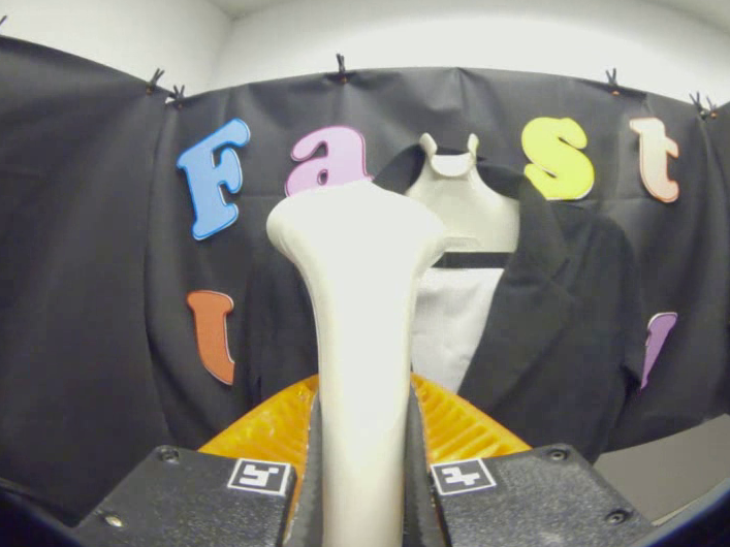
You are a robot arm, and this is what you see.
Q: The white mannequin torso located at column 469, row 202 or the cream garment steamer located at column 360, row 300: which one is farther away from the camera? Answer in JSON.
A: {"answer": "white mannequin torso"}
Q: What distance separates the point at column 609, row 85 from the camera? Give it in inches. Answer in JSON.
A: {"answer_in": 24.0}
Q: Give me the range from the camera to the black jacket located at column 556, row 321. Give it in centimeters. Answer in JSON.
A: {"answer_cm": 25.0}
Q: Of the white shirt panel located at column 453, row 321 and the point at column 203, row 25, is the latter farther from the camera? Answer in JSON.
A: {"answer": true}
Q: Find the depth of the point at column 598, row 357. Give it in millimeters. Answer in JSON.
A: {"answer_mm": 248}
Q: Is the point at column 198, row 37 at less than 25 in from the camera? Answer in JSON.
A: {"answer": false}
